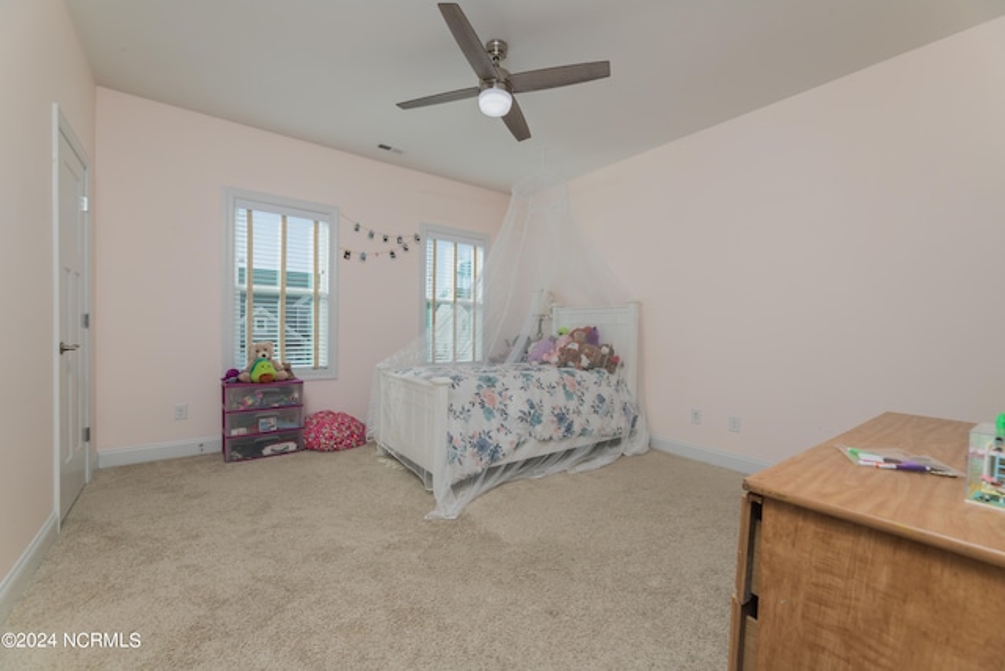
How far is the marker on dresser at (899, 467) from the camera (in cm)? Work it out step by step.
Endpoints: (863, 463), (930, 470)
Actual size: about 15.5 cm
Size in pixels = sqrt((930 - 863)^2 + (470 - 463)^2) = 67 px
Focal length: about 440 px
Distance = focal length * actual size / size in pixels = 440 * 15.5 / 67 = 101.8 cm
